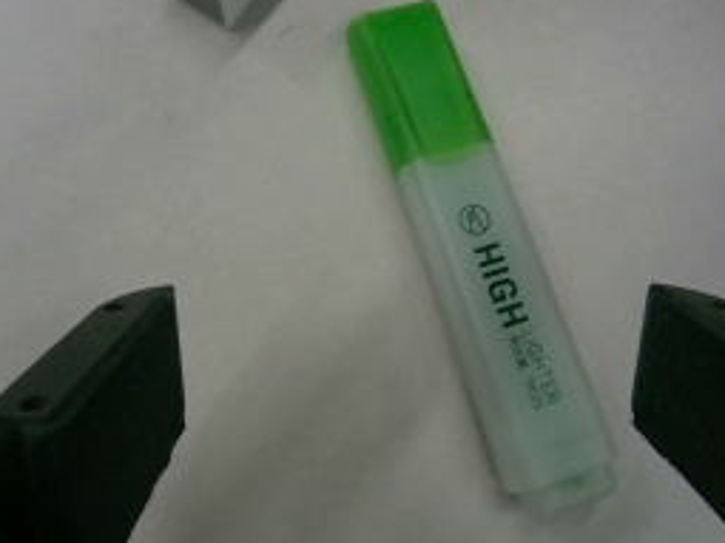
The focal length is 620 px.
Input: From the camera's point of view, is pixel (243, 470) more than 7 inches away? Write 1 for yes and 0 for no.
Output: 0
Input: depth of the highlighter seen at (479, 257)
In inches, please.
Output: 5.3 inches.
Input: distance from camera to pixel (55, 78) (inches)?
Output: 5.9 inches.
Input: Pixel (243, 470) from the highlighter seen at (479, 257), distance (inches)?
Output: 2.7 inches.
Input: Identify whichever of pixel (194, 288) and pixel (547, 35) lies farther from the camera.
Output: Pixel (547, 35).
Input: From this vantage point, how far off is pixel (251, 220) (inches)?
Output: 5.8 inches.
